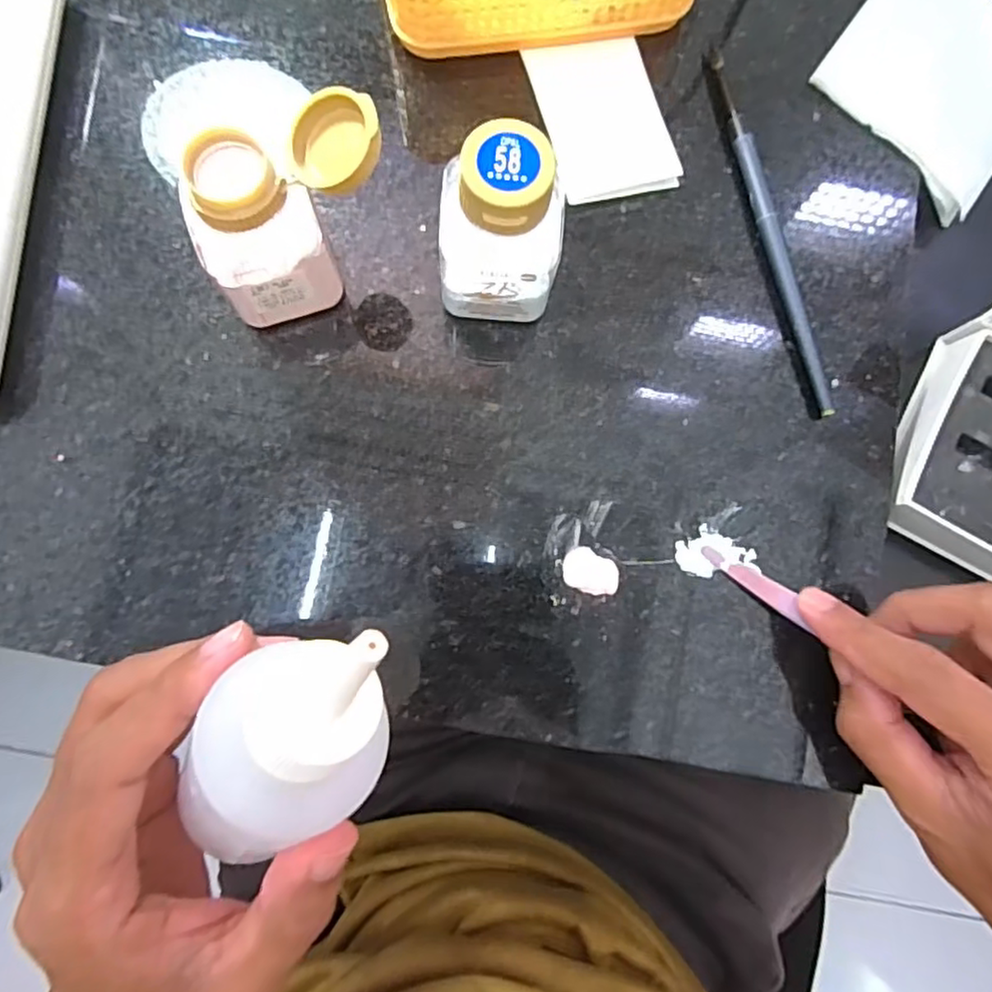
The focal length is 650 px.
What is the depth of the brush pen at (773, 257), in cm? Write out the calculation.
Opposite edges: (712, 50), (826, 416)
Real size parallel to the image plane ~ 15.9 cm
Size in pixels = sqrt((826 - 712)**2 + (416 - 50)**2) = 383 px
Distance from the camera = focal length * real size / size in pixels = 650 * 15.9 / 383 = 27.0 cm
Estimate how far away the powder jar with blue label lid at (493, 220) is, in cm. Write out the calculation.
Opposite edges: (509, 117), (498, 322)
Real size parallel to the image plane ~ 7.2 cm
Size in pixels = sqrt((509 - 498)**2 + (322 - 117)**2) = 205 px
Distance from the camera = focal length * real size / size in pixels = 650 * 7.2 / 205 = 22.8 cm
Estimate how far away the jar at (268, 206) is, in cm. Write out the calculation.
Opposite edges: (314, 93), (314, 314)
Real size parallel to the image plane ~ 7.6 cm
Size in pixels = 314 - 93 = 221 px
Distance from the camera = focal length * real size / size in pixels = 650 * 7.6 / 221 = 22.4 cm
